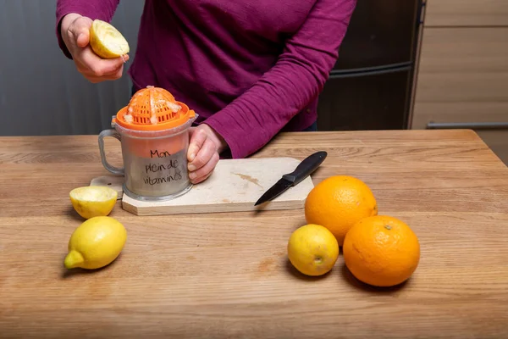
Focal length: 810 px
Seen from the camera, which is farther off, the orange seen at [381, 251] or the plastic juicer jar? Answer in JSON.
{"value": "plastic juicer jar"}

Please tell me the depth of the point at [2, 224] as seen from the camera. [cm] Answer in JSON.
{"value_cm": 104.2}

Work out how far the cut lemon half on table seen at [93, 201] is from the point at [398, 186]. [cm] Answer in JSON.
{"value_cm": 42.1}

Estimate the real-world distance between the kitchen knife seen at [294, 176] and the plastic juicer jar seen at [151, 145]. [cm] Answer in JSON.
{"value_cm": 20.4}

